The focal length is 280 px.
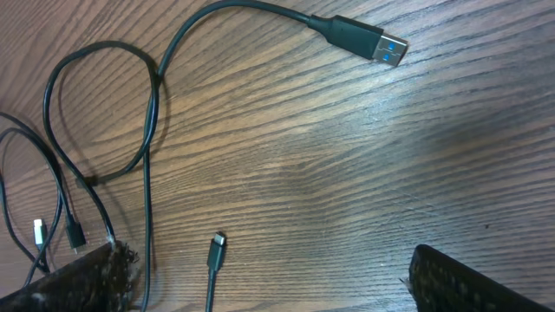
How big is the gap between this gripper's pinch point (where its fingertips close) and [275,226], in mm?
95

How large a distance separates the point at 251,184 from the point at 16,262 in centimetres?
39.8

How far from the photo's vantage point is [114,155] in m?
0.251

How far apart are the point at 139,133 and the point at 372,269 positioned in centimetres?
20.2

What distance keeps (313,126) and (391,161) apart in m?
0.047

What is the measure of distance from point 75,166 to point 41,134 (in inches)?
2.53

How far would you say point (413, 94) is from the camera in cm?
14.2

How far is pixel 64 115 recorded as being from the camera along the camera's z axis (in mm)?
275

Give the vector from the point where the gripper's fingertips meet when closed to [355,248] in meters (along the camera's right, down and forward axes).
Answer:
(0.048, 0.021, 0.073)

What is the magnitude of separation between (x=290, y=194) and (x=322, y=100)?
62 mm

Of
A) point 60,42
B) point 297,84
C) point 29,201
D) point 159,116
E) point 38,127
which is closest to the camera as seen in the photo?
point 297,84

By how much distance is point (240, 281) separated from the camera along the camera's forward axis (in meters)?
0.210

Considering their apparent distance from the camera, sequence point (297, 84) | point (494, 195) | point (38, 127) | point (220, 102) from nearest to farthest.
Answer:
1. point (494, 195)
2. point (297, 84)
3. point (220, 102)
4. point (38, 127)

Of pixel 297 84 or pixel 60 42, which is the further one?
pixel 60 42

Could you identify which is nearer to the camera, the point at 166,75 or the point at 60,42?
the point at 166,75

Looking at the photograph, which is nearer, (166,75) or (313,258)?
(313,258)

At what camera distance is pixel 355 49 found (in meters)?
0.149

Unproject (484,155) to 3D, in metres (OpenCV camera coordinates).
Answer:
(0.099, 0.000, 0.133)

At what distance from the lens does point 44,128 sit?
0.966ft

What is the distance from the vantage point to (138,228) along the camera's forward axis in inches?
9.94

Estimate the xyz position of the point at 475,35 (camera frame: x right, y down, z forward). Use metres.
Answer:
(0.091, -0.054, 0.127)

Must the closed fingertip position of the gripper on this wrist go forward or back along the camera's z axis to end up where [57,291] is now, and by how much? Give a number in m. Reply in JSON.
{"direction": "back", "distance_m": 0.033}

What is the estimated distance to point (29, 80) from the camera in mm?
292

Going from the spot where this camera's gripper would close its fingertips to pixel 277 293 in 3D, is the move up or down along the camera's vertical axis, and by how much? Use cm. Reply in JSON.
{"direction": "down", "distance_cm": 6.3}

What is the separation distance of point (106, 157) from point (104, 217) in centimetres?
5.8

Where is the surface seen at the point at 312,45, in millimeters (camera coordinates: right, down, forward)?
(21, -62, 160)

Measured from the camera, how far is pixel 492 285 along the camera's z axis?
0.066 meters
